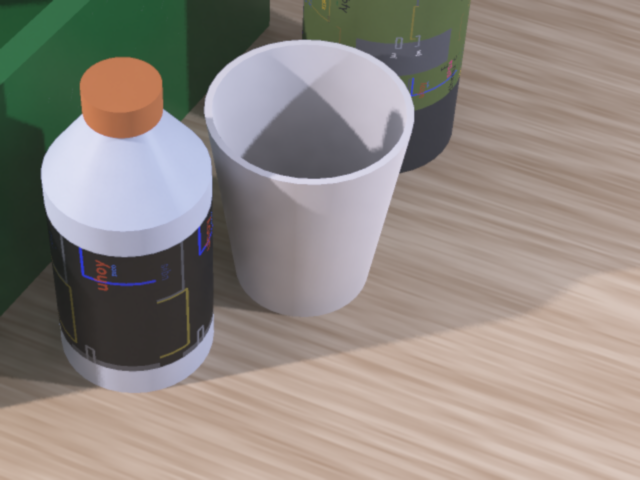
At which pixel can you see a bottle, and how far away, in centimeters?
(130, 234), 60.8 centimeters

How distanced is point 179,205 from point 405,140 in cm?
9.9

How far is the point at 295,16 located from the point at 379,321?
208 millimetres

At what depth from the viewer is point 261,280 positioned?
2.290 ft

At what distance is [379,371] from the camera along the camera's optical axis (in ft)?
2.27

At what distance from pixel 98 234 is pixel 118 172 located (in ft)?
0.09

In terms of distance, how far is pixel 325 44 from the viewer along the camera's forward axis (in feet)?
2.26

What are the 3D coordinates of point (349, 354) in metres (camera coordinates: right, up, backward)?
(0.013, -0.049, -0.699)

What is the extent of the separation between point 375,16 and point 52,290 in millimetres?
186

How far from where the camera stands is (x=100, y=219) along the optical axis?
0.61 metres

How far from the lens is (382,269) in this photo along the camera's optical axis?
28.84 inches

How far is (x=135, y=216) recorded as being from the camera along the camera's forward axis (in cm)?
60.5

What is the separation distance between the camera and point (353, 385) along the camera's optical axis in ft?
2.26

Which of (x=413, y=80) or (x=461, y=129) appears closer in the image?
(x=413, y=80)

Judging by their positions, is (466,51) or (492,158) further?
(466,51)

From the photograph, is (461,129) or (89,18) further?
(461,129)

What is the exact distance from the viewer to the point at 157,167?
605mm

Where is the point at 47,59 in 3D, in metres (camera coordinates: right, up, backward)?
(-0.110, 0.073, -0.653)
